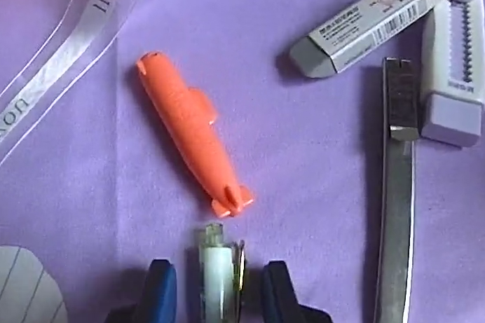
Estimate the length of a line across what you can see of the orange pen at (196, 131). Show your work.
Actual size ≈ 1.5 cm
Opposite edges: (175, 143), (215, 121)
Size in the image = √((215 − 175)² + (143 − 121)²) = 46 px
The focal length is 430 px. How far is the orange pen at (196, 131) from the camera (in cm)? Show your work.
Distance from the camera = focal length × actual size ÷ size in the image = 430 × 1.5 ÷ 46 = 14.0 cm
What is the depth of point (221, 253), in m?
0.126
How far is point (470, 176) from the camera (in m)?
0.132
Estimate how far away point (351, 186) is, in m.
0.136
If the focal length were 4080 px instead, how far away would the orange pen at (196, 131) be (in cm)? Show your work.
Distance from the camera = focal length × actual size ÷ size in the image = 4080 × 1.5 ÷ 46 = 133.0 cm
